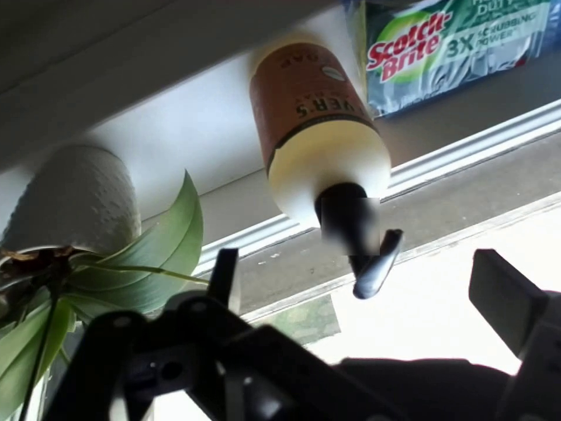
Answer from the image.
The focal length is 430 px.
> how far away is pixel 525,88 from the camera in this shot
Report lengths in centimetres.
31.6 cm.
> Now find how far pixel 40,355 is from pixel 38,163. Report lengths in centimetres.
15.9 cm.
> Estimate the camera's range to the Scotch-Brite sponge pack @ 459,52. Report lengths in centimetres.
29.7 cm.
